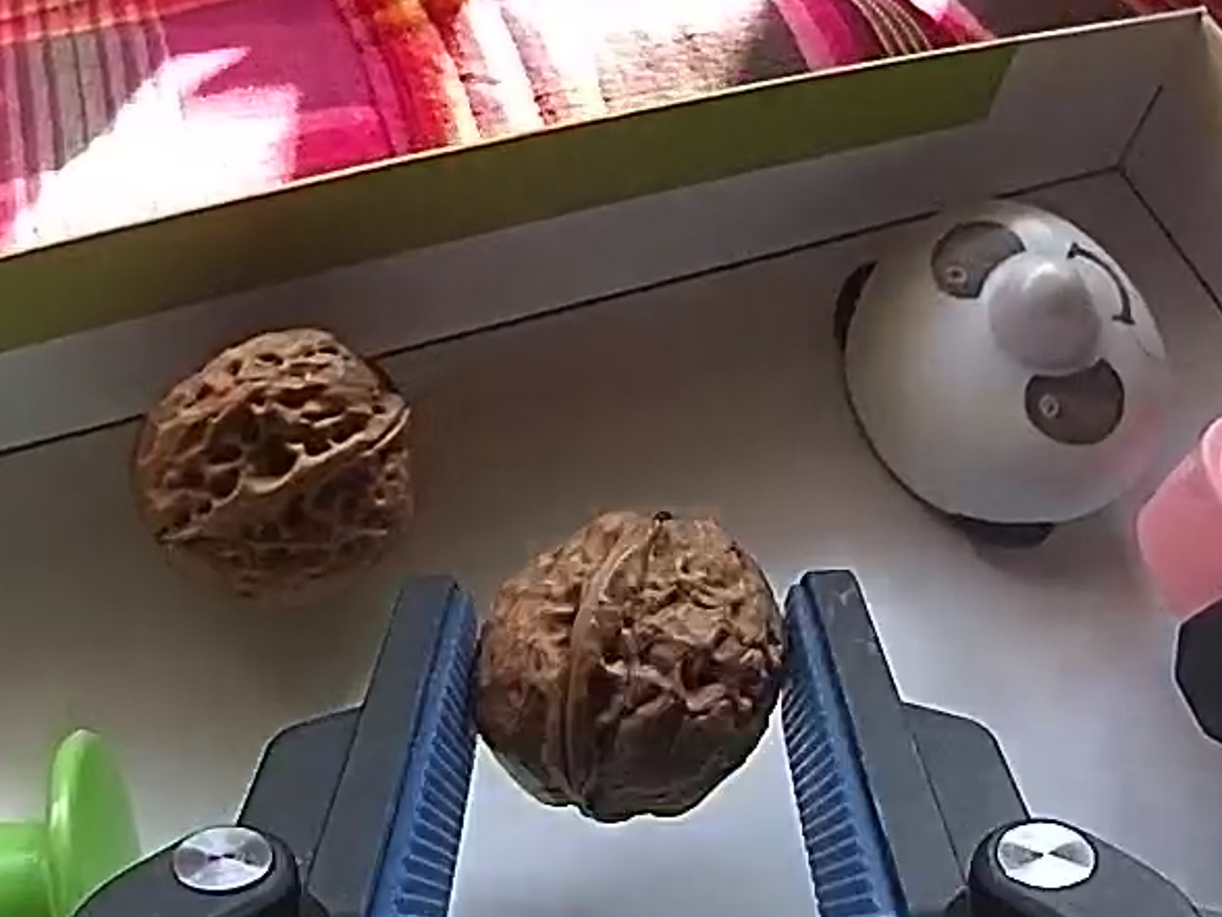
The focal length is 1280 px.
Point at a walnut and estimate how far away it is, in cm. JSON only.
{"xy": [628, 678], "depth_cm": 10.4}
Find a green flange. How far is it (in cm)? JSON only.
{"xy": [17, 876], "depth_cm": 9.5}
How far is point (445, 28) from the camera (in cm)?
20.5
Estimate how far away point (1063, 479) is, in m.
0.150
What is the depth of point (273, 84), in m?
0.195
